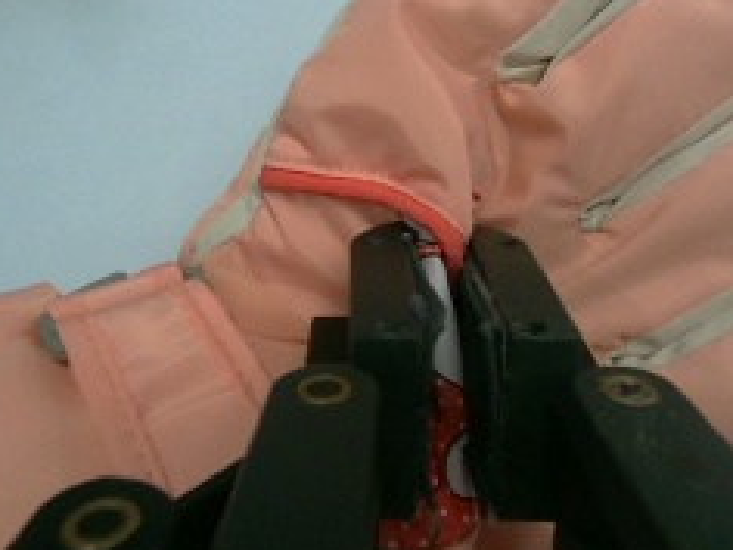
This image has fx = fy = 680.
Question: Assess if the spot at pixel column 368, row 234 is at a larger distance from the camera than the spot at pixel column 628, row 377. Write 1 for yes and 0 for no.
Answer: 1

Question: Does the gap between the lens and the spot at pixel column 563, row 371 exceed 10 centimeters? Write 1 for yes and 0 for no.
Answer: 0

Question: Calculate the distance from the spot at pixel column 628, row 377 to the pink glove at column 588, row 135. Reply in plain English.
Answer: Roughly 4.1 centimeters.

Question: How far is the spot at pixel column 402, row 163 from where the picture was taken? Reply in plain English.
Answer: Looks like 9.3 centimeters.

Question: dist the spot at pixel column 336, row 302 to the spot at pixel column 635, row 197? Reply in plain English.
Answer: Estimated: 4.6 centimeters.

